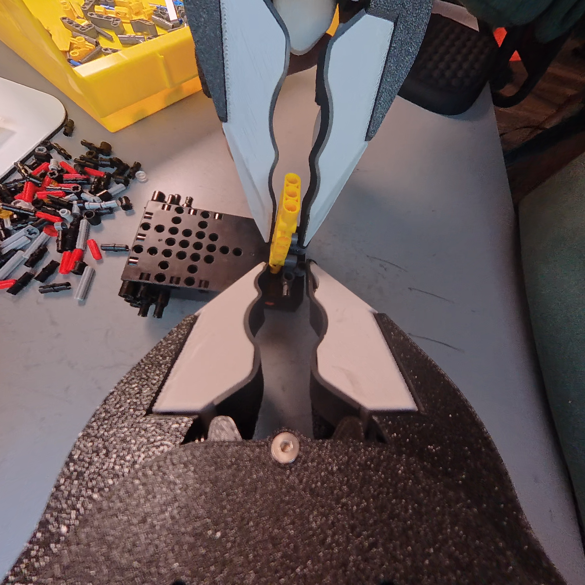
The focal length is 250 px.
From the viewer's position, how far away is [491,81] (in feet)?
2.492

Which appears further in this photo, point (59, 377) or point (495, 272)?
point (495, 272)

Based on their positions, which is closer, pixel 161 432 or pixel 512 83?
pixel 161 432

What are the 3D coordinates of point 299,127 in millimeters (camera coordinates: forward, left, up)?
(247, -8, 166)

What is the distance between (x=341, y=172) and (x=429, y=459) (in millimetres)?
121

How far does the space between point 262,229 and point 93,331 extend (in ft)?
0.409

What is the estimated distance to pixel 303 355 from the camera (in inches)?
6.48

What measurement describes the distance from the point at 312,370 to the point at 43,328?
6.93 inches

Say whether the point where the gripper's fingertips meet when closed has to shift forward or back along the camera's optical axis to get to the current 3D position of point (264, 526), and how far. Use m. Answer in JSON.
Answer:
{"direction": "back", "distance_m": 0.111}

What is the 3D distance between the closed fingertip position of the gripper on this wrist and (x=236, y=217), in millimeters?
53

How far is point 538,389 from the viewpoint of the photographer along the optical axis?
0.175 metres

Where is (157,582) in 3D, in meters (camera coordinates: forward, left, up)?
(0.036, 0.020, -0.043)

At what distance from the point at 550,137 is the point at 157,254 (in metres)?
0.650

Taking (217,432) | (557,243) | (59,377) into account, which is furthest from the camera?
(557,243)

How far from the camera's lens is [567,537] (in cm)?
14.3

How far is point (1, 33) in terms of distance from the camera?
8.31 inches

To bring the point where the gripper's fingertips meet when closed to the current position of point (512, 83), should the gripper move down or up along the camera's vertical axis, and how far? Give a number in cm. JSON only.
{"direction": "up", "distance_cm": 94.5}

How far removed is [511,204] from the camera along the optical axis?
243mm

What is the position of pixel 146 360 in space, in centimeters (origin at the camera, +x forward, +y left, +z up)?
(7.6, 4.5, -2.1)

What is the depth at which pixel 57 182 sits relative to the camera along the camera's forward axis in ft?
0.613

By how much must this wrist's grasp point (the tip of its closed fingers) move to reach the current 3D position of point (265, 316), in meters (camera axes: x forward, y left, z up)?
(0.019, 0.019, -0.031)

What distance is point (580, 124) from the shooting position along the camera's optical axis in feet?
0.752

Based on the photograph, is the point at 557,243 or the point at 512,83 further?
the point at 512,83

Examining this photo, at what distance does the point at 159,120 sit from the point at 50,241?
14.3 cm

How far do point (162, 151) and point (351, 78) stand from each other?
179mm

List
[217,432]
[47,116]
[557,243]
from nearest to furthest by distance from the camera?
[217,432] → [557,243] → [47,116]

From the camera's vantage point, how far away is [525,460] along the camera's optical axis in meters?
0.156
